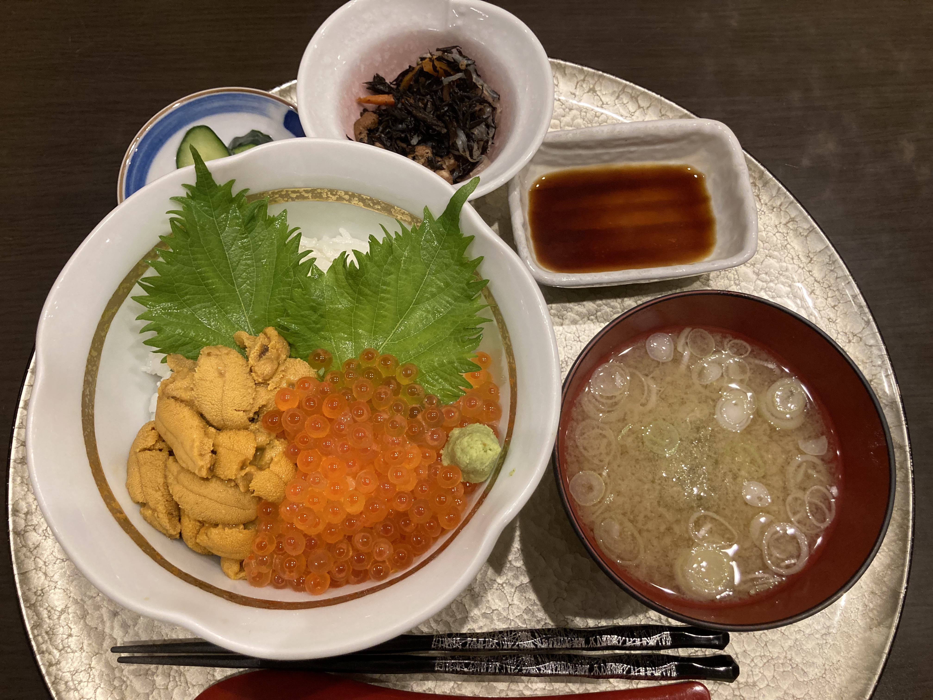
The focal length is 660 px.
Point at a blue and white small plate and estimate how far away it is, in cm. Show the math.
Position in the image: (212, 114)
Edge pixels: (120, 166), (283, 99)
Size in the image = sqrt((283 - 120)^2 + (166 - 99)^2) = 176 px
Physical size ≈ 7.4 cm
Distance from the camera = focal length * physical size / size in the image = 660 * 7.4 / 176 = 27.8 cm
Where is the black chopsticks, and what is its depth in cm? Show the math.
Position in the image: (483, 658)
Edge pixels: (119, 658), (731, 658)
Size in the image = 731 - 119 = 612 px
Physical size ≈ 21.1 cm
Distance from the camera = focal length * physical size / size in the image = 660 * 21.1 / 612 = 22.8 cm
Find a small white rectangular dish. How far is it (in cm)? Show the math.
Position in the image: (645, 150)
Edge pixels: (508, 189), (751, 189)
Size in the image = 751 - 508 = 243 px
Physical size ≈ 9.9 cm
Distance from the camera = focal length * physical size / size in the image = 660 * 9.9 / 243 = 26.9 cm
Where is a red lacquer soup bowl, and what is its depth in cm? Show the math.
Position in the image: (842, 416)
Edge pixels: (686, 293), (831, 601)
Size in the image = sqrt((831 - 686)^2 + (601 - 293)^2) = 340 px
Physical size ≈ 11.7 cm
Distance from the camera = focal length * physical size / size in the image = 660 * 11.7 / 340 = 22.7 cm
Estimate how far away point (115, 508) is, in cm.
19.1
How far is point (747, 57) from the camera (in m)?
0.34
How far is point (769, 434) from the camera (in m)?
0.24
